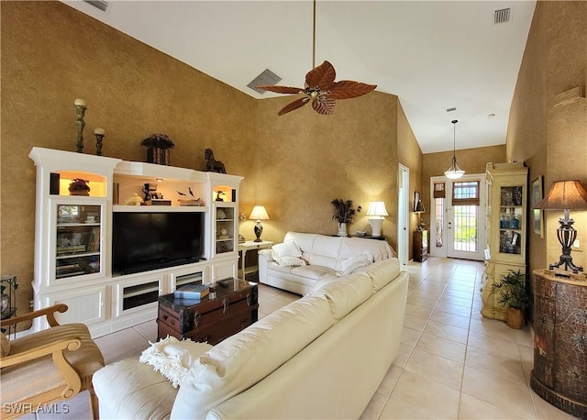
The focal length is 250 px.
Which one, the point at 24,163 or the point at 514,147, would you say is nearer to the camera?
the point at 24,163

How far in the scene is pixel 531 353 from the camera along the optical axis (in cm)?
248

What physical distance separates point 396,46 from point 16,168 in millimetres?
4871

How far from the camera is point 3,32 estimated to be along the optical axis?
8.81 ft

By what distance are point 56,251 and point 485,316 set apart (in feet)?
16.9

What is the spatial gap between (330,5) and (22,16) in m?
3.47

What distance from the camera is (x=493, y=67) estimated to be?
3.71 metres

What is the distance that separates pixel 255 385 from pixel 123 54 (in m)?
4.52

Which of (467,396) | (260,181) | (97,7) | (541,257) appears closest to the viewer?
(467,396)

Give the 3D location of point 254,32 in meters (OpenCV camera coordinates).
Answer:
(-0.55, -2.52, 3.56)

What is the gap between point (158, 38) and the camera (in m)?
3.71

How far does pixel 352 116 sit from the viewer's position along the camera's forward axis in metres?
5.16

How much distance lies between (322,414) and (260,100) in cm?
590

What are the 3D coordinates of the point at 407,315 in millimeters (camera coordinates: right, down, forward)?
(1539, 1415, 3379)

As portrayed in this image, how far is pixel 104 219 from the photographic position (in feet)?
9.58

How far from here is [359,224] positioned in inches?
201

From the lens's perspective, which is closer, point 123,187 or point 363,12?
point 363,12

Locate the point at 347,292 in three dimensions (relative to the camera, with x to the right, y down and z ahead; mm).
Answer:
(328, 508, 1534)

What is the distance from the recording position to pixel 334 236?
5.12 metres

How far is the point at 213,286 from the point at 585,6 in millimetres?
4301

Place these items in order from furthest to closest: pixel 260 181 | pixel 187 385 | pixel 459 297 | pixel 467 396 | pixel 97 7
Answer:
pixel 260 181
pixel 459 297
pixel 97 7
pixel 467 396
pixel 187 385

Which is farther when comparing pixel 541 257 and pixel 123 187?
pixel 123 187

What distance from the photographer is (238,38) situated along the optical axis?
12.2 feet
